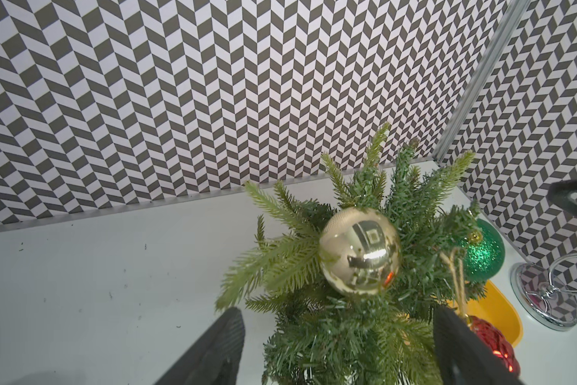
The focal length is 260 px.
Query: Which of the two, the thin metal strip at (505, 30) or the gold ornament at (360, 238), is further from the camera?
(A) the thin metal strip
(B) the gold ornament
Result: (A)
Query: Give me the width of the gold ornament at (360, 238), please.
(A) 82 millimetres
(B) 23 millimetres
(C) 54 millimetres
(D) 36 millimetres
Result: (C)
